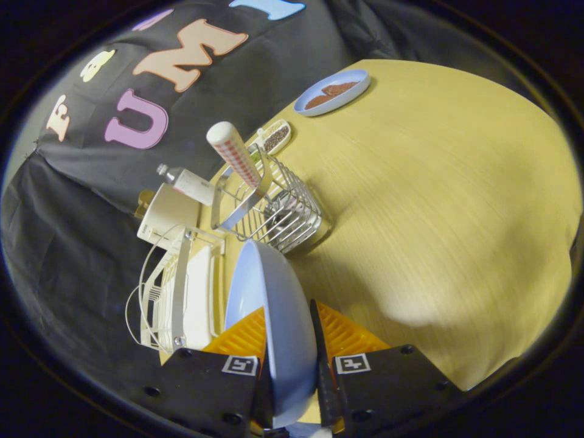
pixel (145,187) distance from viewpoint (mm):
785
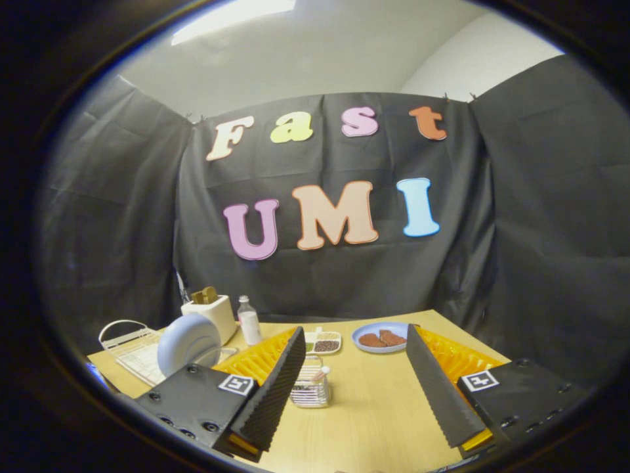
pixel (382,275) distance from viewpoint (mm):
891
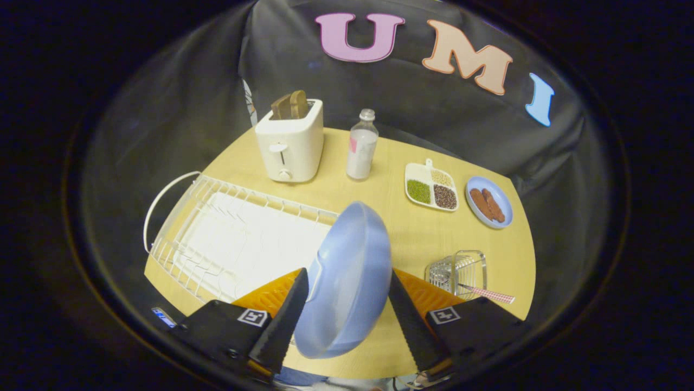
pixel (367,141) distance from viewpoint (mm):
345
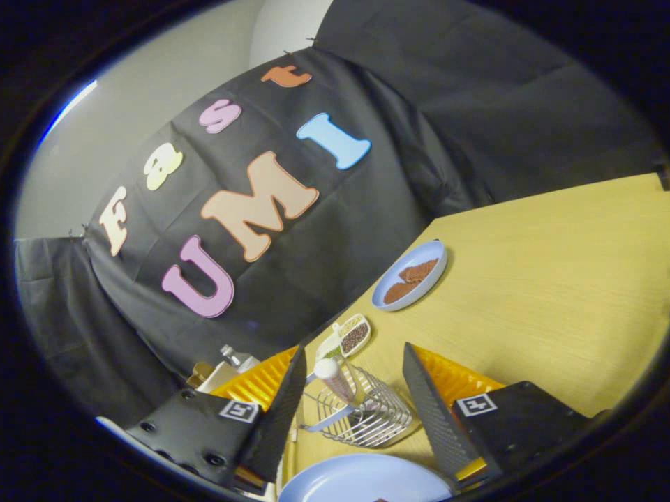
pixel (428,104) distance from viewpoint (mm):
656
